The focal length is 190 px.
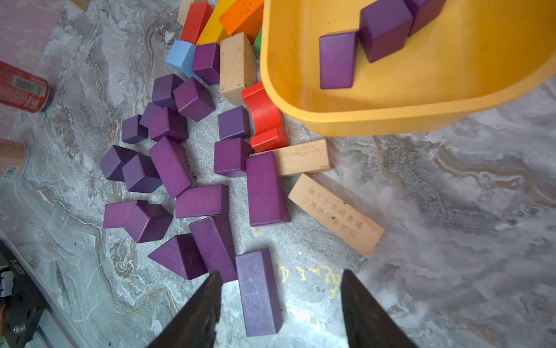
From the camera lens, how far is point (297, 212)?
0.600ft

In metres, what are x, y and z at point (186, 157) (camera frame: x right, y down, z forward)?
(-0.112, -0.016, 0.240)

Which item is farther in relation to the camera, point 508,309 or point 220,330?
point 220,330

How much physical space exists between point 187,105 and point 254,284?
18.3 cm

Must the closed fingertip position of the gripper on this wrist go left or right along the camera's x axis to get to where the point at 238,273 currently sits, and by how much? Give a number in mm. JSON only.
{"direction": "left", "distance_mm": 37}

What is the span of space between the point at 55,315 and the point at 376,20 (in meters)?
0.501

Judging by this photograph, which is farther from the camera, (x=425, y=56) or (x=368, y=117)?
(x=425, y=56)

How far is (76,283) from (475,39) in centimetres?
50.1

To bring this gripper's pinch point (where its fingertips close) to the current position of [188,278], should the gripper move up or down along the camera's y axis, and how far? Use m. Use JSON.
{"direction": "down", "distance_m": 0.042}

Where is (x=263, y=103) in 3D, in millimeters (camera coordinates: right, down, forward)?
(-14, -62, 194)

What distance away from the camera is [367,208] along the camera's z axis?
6.41 inches

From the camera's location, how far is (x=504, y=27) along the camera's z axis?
0.409 feet

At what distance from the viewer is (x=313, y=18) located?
0.207 m

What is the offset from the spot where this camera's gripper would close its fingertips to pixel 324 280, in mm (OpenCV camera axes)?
(39, 36, 70)

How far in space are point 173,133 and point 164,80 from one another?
63mm

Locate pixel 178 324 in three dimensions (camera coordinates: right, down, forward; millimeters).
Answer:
(-35, 49, 67)

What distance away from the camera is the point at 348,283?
87 millimetres

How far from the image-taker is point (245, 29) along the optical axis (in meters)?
0.216

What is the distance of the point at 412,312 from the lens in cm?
14.1

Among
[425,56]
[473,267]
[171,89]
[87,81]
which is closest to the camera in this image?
[473,267]

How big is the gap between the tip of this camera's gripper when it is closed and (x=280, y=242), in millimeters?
90

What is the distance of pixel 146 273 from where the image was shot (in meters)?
0.230

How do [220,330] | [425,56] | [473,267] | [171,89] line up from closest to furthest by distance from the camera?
[473,267], [425,56], [220,330], [171,89]

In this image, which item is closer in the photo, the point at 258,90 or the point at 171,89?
the point at 258,90

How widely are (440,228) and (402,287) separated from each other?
0.163ft

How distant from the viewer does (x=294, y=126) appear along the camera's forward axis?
7.81 inches

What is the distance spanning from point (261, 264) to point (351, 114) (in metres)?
0.135
